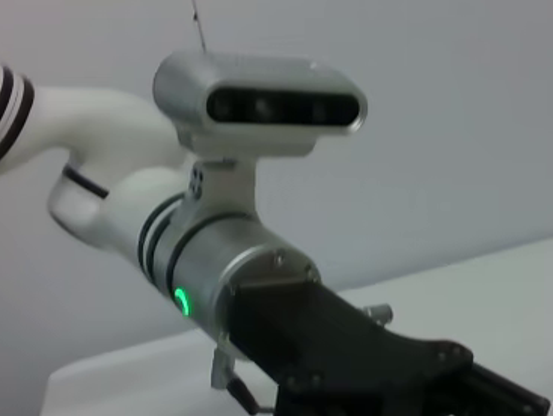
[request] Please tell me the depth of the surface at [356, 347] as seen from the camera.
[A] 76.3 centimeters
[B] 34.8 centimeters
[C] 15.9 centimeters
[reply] B
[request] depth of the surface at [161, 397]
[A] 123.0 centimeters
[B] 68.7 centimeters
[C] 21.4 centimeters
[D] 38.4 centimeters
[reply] B
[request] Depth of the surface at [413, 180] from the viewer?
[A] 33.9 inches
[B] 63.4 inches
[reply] A
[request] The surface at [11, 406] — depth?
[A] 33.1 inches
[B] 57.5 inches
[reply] A
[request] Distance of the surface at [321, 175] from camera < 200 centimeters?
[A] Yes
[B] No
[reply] A
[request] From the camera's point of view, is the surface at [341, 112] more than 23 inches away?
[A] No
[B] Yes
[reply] A
